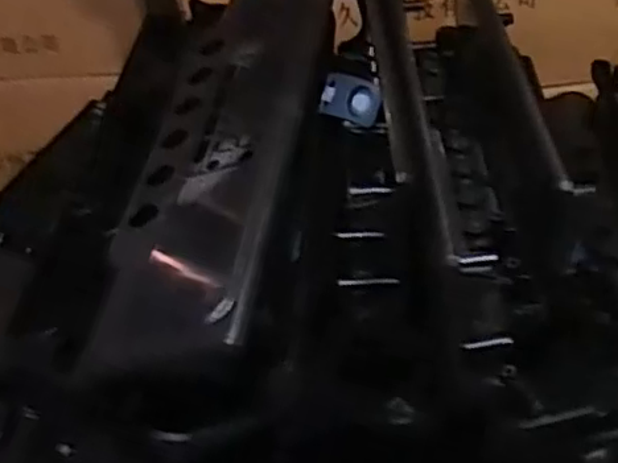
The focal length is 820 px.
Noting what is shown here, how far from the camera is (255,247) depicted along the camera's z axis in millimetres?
281

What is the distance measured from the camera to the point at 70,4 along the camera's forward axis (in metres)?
1.283

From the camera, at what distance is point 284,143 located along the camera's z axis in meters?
0.314

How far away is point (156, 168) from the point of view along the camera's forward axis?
33.7 cm

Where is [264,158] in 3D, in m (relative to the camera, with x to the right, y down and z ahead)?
(-0.015, -0.027, 0.309)

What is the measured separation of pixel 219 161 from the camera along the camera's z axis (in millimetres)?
318

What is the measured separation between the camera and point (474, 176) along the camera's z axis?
381 mm

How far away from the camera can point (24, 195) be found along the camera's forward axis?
46.2 cm

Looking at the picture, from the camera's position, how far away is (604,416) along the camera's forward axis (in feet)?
1.041

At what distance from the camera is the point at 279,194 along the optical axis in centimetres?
29.9
